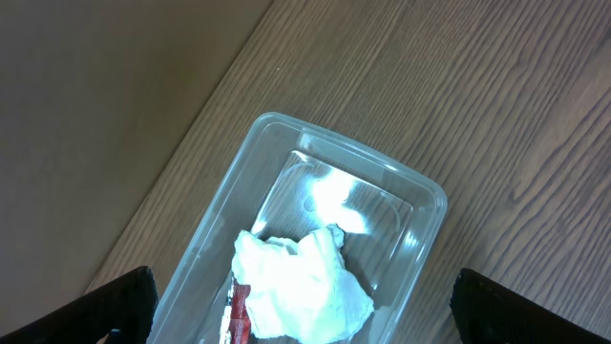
**Question:** Estimate the distance from the fingertips to the white napkin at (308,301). A rough figure will do.
**Answer:** Around 24 centimeters, I'd say.

